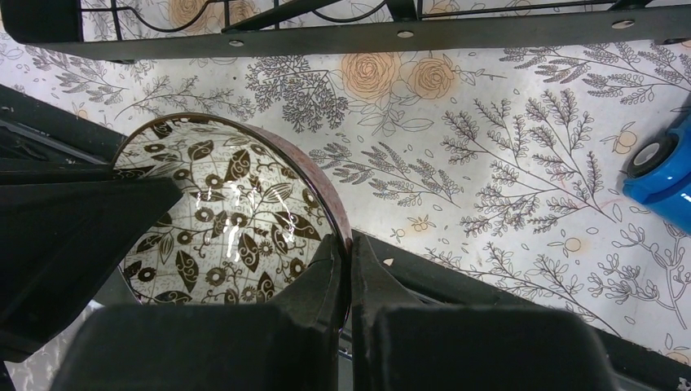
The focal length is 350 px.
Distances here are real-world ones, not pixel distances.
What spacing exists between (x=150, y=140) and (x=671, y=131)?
0.847 ft

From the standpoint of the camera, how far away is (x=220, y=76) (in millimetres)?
263

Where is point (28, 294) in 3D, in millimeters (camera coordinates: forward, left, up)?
(130, 120, -35)

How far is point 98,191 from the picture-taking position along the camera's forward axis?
0.449 feet

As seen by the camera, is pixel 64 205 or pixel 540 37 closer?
pixel 64 205

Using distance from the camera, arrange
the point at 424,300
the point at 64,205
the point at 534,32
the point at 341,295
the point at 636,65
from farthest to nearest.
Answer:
the point at 424,300 → the point at 636,65 → the point at 534,32 → the point at 64,205 → the point at 341,295

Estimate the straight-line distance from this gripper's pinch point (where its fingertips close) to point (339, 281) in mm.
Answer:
54

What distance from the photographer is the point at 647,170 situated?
18.6 centimetres

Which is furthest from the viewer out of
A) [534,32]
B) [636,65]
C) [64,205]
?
[636,65]

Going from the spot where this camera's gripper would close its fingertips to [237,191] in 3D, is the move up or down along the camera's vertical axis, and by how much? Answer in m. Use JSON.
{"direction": "up", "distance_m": 0.023}

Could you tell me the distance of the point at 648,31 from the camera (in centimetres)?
16.5

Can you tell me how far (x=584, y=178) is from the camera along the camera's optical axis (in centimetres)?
21.3

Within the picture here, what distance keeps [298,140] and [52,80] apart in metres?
0.234

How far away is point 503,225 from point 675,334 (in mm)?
119

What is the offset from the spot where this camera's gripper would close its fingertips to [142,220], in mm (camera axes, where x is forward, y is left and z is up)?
(11, 94, 9)

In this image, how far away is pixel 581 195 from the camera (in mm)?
215

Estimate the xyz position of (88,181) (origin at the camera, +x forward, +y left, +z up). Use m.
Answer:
(0.142, 0.106, 0.008)

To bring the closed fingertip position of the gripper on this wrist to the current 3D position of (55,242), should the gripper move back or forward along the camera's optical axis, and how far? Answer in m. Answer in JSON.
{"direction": "back", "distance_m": 0.018}

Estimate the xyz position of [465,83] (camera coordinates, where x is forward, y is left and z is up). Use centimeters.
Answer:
(22.2, -7.4, 7.3)

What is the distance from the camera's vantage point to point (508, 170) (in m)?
0.223

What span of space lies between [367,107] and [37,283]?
0.193 m

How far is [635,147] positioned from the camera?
0.669ft

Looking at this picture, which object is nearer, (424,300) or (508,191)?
(508,191)

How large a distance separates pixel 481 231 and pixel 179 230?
182 millimetres

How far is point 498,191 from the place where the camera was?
226 millimetres

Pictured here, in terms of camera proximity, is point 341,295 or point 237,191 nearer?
point 341,295

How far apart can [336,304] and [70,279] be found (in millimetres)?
126
